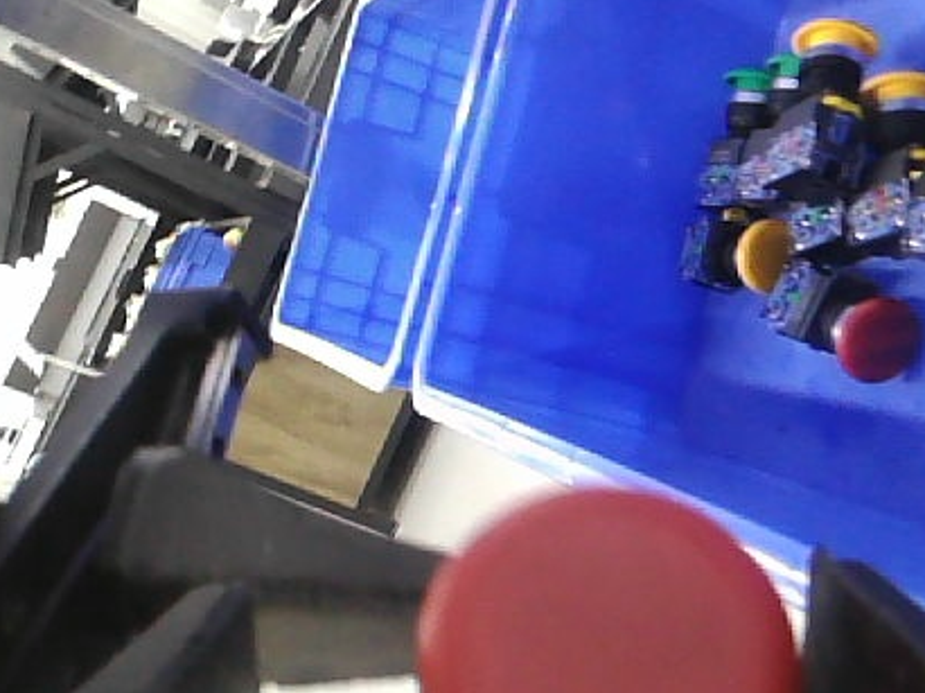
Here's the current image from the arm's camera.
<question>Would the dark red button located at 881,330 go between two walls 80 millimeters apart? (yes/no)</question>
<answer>yes</answer>
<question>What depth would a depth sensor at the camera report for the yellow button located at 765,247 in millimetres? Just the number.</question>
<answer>564</answer>
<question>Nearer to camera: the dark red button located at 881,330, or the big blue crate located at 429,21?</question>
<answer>dark red button</answer>
